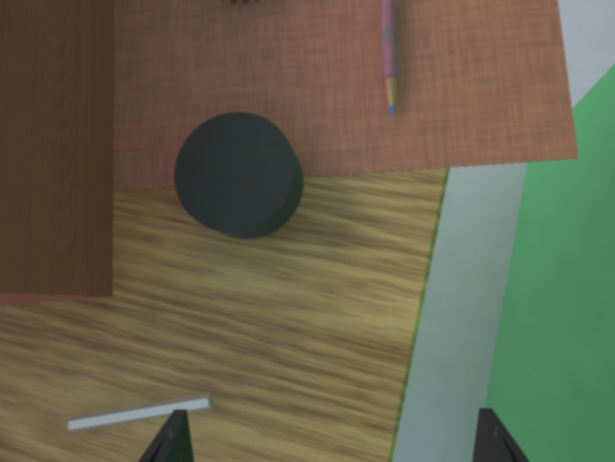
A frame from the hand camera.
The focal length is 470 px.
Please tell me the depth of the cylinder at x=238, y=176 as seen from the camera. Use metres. 0.20 m
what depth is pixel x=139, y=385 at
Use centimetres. 21 cm
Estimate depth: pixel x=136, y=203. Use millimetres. 228 mm
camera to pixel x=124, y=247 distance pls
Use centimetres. 23 cm
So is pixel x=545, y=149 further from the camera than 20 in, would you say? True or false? false
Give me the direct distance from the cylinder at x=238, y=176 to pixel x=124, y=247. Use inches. 3 in
